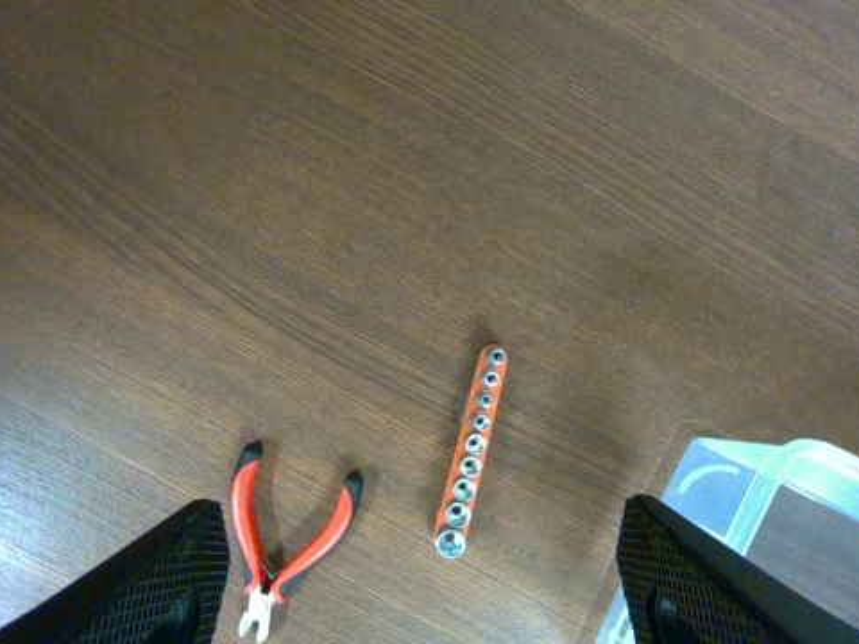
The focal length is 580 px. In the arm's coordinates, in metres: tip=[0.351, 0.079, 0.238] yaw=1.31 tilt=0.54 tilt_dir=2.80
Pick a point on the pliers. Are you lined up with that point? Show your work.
Pliers: at (269, 587)
Spot straight below the gripper: (403, 416)
Error right in the picture ≈ -0.073 m
Error up in the picture ≈ -0.095 m
Picture right, in the arm's axes = (cos(yaw), sin(yaw)) = (cos(1.31), sin(1.31)) = (0.258, 0.966)
Picture up, in the arm's axes = (-sin(yaw), cos(yaw)) = (-0.966, 0.258)
Move = error right * picture right + error up * picture up = -0.073 * (0.258, 0.966) + (-0.095) * (-0.966, 0.258) = (0.073, -0.095) m
Target = tip + move = (0.351, 0.079) + (0.073, -0.095) = (0.424, -0.016) m
Length of the move = sqrt(0.073^2 + (-0.095)^2) = 0.120 m
Lined up (within 0.02 m)? 0.120 >= 0.02, so no
